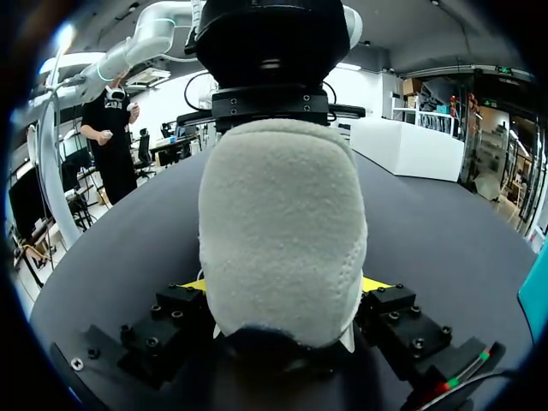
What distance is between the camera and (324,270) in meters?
0.056

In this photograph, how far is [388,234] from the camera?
19.5 cm

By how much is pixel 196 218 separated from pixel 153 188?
0.236m

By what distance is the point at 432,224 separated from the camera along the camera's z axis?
8.08 inches

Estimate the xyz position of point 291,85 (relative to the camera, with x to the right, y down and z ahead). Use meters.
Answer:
(0.003, -0.078, 0.092)

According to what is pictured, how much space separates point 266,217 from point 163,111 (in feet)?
19.458

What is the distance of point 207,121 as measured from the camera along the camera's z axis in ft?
0.362

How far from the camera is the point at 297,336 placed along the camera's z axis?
2.13 inches

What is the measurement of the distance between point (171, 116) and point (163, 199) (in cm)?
543.1

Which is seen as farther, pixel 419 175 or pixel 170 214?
pixel 419 175

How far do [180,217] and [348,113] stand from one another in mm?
248

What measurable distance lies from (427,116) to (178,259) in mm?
4183

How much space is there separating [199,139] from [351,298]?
2.311 meters

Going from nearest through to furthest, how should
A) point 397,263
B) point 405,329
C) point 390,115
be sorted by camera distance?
1. point 405,329
2. point 397,263
3. point 390,115

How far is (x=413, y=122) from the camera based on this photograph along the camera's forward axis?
3414 mm

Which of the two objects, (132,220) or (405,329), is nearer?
(405,329)

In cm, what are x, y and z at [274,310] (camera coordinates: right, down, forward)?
(-0.4, 3.4, 5.5)

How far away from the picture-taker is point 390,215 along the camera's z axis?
0.764ft

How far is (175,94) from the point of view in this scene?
363.3 cm

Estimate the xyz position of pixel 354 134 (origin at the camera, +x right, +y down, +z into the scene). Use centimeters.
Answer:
(27.1, -30.6, 63.4)

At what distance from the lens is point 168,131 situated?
3402 mm

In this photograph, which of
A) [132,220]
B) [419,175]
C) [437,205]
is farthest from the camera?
[419,175]

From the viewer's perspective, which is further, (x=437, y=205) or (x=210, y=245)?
(x=437, y=205)
